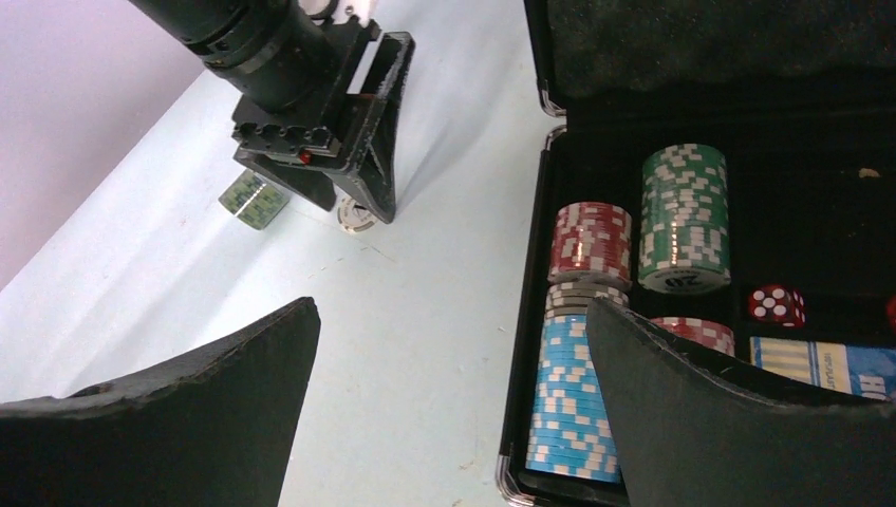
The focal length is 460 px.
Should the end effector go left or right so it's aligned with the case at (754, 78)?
right
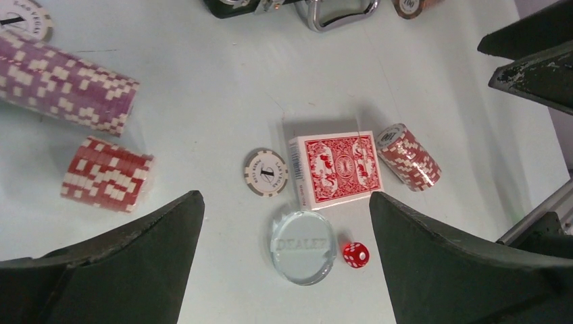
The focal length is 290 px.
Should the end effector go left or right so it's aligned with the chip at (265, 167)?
left
